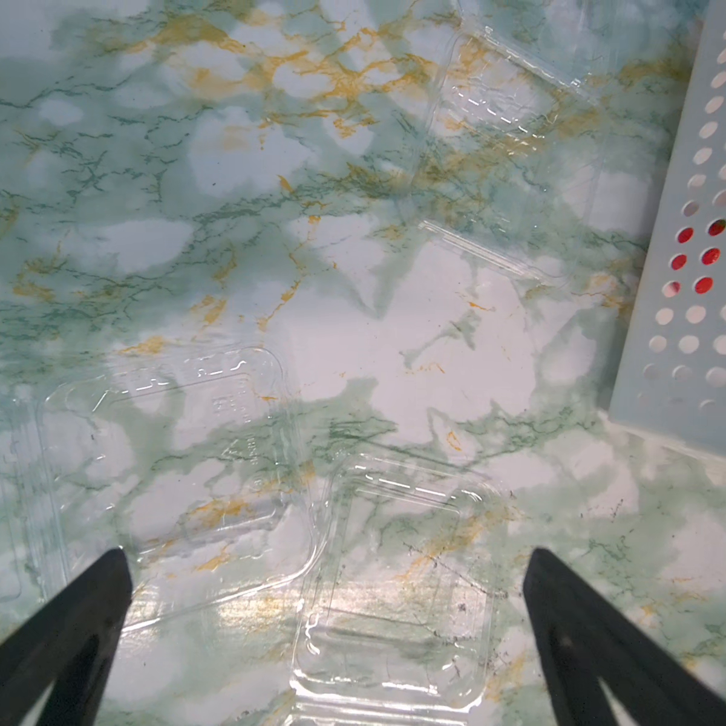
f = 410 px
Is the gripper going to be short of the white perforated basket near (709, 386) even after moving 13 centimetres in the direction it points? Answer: No.
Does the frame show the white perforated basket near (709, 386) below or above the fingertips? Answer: The white perforated basket near (709, 386) appears above the fingertips in the frame.
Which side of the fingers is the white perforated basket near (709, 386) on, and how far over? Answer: Probably 18.8 centimetres right.
